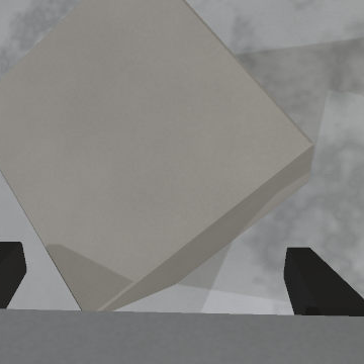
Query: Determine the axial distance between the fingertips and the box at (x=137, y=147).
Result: The approach depth from the fingertips to the box at (x=137, y=147) is about 11 mm.
